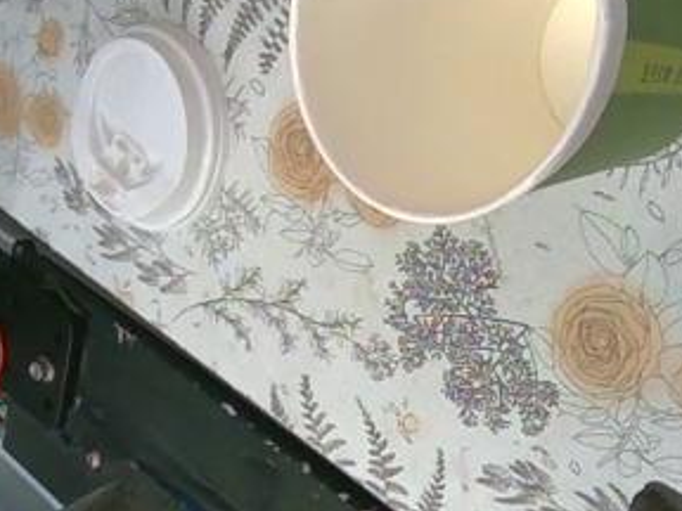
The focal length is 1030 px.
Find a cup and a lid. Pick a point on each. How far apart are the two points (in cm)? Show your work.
Cup: at (505, 20), depth ≈ 30.5 cm
Lid: at (150, 119), depth ≈ 44.5 cm
Offset across the image ≈ 13.8 cm
Depth offset = 44.5 − 30.5 = 14.0 cm
Straight-line distance = √(offset across the image² + depth offset²) = √(13.8² + 14.0²) = 19.7 cm
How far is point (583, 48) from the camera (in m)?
0.33
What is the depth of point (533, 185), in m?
0.23
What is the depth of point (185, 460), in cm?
49.2
